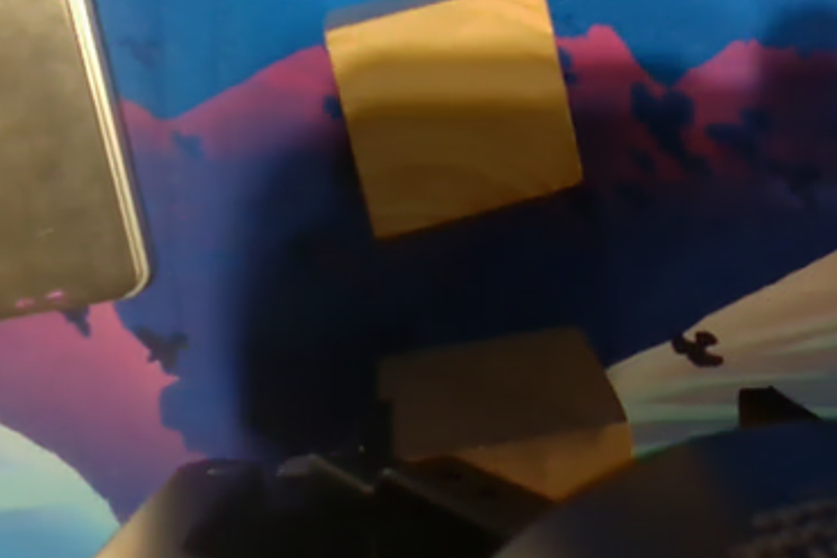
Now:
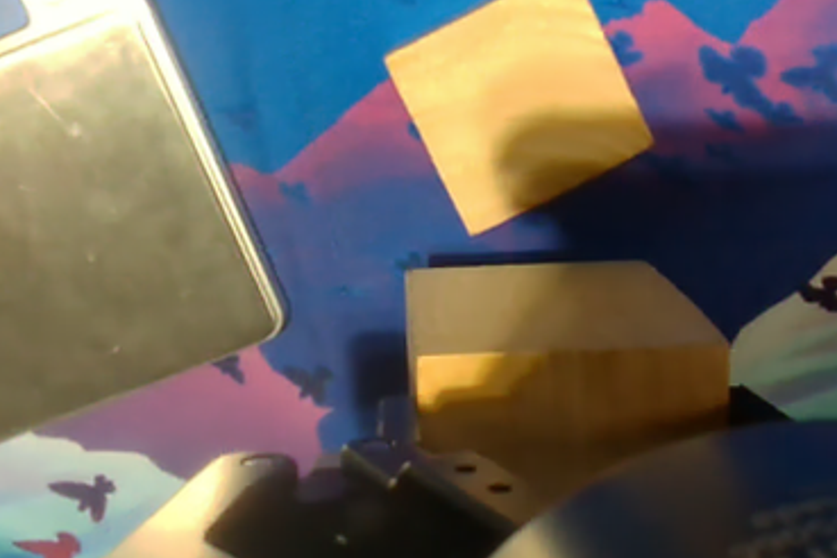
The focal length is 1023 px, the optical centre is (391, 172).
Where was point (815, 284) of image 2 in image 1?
[688, 337]
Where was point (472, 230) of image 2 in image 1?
[379, 232]
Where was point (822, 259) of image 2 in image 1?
[700, 314]
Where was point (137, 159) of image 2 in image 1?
[18, 76]
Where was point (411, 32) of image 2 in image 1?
[349, 2]
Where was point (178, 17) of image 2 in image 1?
out of view
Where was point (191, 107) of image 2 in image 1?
[90, 29]
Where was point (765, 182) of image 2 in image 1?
[666, 229]
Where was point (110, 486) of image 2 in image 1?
out of view
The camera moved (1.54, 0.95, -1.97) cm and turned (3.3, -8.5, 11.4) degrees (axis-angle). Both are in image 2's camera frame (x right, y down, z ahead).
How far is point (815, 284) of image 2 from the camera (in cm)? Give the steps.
Match in image 1: (688, 337)
Lens distortion: small
With the camera's turn undone = (688, 337) rotated by (-3.3, 8.5, -11.4) degrees = (900, 327)
Disparity in x = 900 − 815 = 85 px
Pixels from centre = 900 − 391 = 509 px
Depth = (focal length × move right − pixels from centre × move ahead) / disparity = (1023 × 1.54 − 509 × (-1.97)) / 85 = (1575.42 − (-1002.73)) / 85 = 2578.15 / 85 = 30.3 cm
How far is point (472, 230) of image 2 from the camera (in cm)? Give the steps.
Match in image 1: (379, 232)
Lens distortion: small
With the camera's turn undone = (379, 232) rotated by (-3.3, 8.5, -11.4) degrees = (549, 278)
Disparity in x = 549 − 472 = 77 px
Pixels from centre = 549 − 391 = 158 px
Depth = (focal length × move right − pixels from centre × move ahead) / disparity = (1023 × 1.54 − 158 × (-1.97)) / 77 = (1575.42 − (-311.26)) / 77 = 1886.68 / 77 = 24.5 cm
